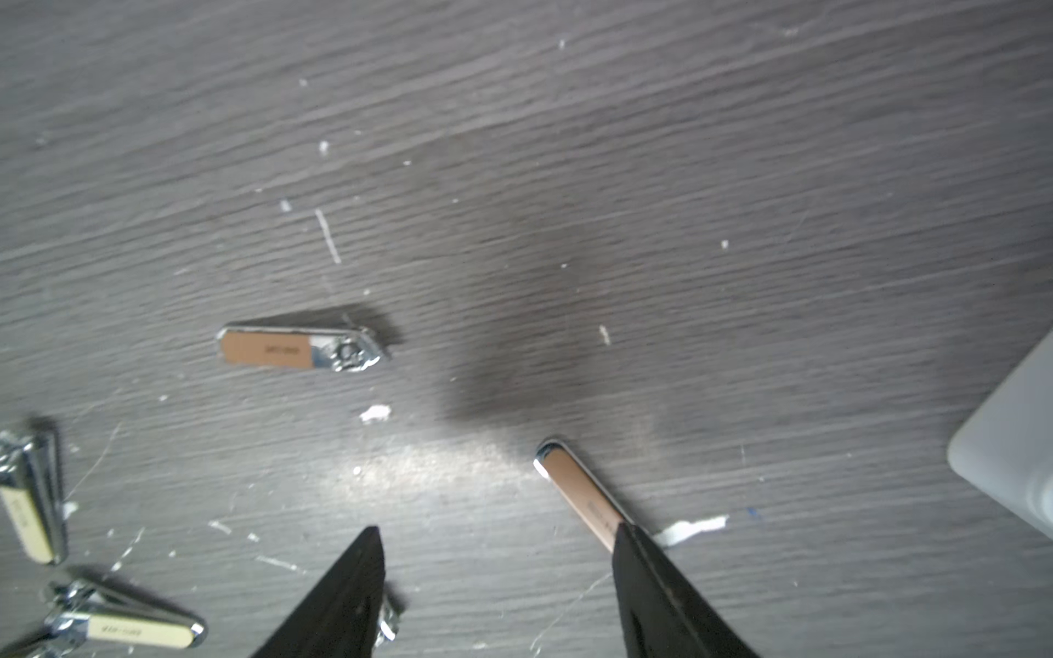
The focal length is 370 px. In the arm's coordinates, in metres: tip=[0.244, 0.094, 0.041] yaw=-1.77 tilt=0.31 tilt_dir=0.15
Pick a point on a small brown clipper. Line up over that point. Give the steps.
Small brown clipper: at (301, 346)
Where the gripper would land: (526, 471)
Gap right in the picture ≈ -0.076 m
Gap up in the picture ≈ 0.039 m
Picture right, in the arm's axes = (cos(yaw), sin(yaw)) = (cos(-1.77), sin(-1.77)) = (-0.198, -0.980)
Picture up, in the arm's axes = (-sin(yaw), cos(yaw)) = (0.980, -0.198)
Move = gap right * picture right + gap up * picture up = -0.076 * (-0.198, -0.980) + 0.039 * (0.980, -0.198) = (0.053, 0.067) m
Target = tip + move = (0.244, 0.094) + (0.053, 0.067) = (0.297, 0.161) m
Length of the move = sqrt(0.053^2 + 0.067^2) = 0.085 m
Lined up already (within 0.02 m)? 0.085 >= 0.02, so no
